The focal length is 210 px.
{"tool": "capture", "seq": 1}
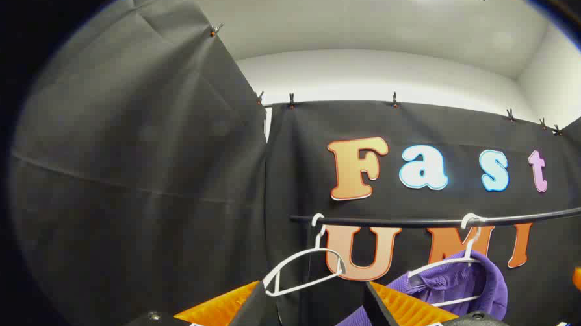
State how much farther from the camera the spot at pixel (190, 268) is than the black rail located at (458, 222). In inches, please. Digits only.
7.4
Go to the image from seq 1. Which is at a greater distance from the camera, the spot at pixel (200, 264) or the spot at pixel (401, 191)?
spot at pixel (401, 191)
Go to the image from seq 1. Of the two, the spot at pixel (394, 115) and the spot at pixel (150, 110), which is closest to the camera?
spot at pixel (150, 110)
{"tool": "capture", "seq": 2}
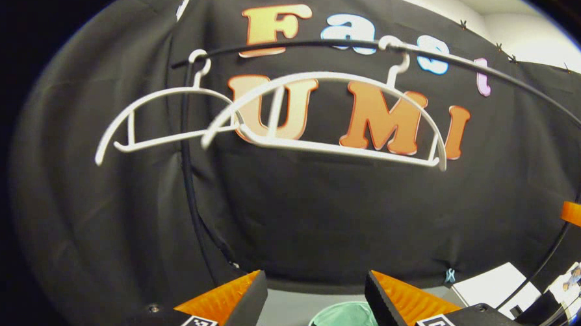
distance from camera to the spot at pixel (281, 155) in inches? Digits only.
29.2
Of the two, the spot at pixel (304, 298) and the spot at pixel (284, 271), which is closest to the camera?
spot at pixel (304, 298)
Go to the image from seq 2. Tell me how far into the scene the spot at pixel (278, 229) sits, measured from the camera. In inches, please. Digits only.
33.1
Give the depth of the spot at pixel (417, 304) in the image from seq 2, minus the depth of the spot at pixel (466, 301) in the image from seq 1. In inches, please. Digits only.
-4.9
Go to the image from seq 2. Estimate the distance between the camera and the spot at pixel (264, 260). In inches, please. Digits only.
35.7
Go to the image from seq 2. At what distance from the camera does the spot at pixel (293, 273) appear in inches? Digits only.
34.9
